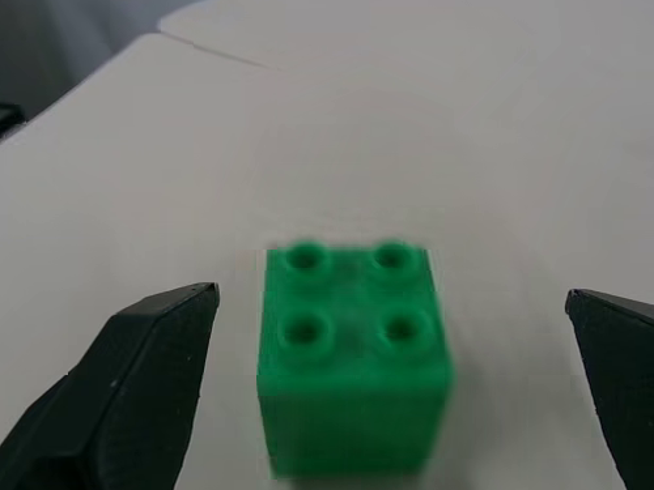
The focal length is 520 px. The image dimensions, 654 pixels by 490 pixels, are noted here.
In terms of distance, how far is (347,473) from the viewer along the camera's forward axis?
0.105 metres

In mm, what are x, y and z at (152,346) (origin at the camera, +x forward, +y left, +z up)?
(71, 24, -14)

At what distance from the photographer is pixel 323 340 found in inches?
3.45

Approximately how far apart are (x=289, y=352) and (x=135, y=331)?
0.025 meters

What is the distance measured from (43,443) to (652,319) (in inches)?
3.21

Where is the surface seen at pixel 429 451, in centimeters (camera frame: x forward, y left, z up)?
(9.9, -2.0, -4.1)

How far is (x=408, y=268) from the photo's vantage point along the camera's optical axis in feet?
0.319

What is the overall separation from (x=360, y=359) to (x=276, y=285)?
23 millimetres

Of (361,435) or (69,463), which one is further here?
(361,435)

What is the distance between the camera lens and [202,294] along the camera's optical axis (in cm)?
8.8

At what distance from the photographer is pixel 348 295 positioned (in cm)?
9.6

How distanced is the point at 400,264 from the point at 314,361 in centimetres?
2.7

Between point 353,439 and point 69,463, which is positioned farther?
point 353,439

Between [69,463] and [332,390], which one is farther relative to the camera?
[332,390]

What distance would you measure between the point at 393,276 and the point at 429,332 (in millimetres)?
13

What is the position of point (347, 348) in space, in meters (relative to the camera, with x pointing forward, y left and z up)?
(0.087, -0.003, -0.018)

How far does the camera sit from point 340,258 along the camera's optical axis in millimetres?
103

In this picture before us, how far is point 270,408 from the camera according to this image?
87 millimetres

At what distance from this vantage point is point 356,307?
0.093m

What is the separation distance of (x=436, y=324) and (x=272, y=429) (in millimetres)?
35

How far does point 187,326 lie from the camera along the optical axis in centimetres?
8.3
